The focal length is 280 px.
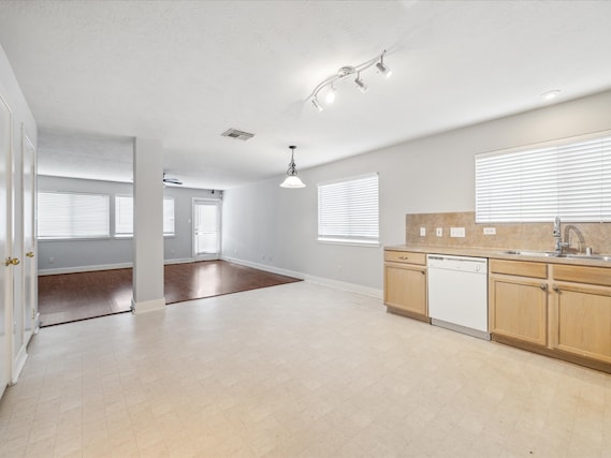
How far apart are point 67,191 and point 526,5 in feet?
30.1

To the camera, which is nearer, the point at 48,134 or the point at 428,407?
the point at 428,407

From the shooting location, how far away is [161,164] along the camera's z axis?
13.6 ft

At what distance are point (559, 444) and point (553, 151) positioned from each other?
273cm

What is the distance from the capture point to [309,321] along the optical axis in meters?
3.58

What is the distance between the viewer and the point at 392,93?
2.68m

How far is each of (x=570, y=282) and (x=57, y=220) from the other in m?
9.73

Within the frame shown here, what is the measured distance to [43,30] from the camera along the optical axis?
1841mm

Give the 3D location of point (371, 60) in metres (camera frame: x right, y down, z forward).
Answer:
(0.50, -1.29, 2.13)

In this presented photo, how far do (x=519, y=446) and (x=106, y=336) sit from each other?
150 inches

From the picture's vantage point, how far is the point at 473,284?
2996 mm

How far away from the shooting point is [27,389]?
214cm

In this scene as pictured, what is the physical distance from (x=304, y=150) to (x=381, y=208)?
1.61 m

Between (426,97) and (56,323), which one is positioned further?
(56,323)

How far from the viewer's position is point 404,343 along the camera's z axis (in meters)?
2.88

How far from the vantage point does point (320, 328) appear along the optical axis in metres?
3.32

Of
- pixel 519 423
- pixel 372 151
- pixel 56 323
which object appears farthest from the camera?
pixel 372 151

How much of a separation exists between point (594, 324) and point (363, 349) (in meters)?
1.91

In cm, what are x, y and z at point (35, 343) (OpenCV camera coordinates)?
(-284, 121, 299)

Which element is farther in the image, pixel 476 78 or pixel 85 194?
pixel 85 194

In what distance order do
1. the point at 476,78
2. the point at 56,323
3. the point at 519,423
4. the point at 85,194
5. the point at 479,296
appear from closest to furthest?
the point at 519,423
the point at 476,78
the point at 479,296
the point at 56,323
the point at 85,194

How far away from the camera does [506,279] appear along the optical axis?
2.75m

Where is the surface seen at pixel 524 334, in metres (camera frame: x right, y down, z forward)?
(2.09, 1.00, 2.63)
